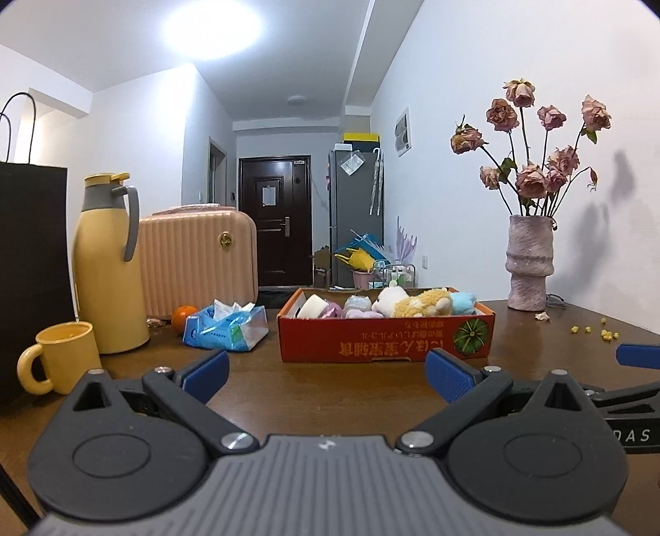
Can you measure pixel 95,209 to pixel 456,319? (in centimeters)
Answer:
61 cm.
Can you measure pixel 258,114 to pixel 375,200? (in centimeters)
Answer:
242 cm.
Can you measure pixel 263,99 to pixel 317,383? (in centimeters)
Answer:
414 cm.
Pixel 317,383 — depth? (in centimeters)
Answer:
38 cm.
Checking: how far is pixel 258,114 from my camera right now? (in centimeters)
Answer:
411 cm.
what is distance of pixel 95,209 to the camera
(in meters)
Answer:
0.40 m.
